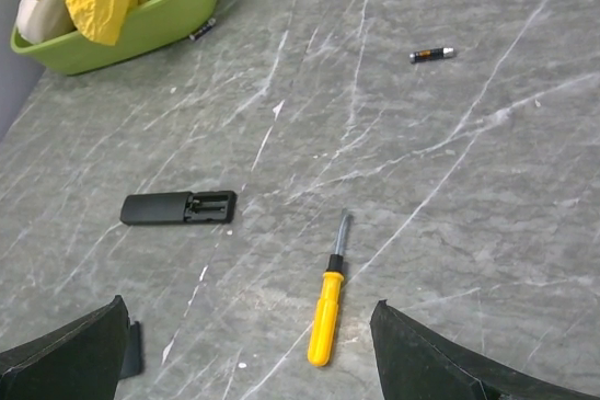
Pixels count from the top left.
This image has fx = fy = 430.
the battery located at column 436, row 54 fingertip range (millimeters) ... 415
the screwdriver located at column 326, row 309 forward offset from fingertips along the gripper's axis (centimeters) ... 12.5
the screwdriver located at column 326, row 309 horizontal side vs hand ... right
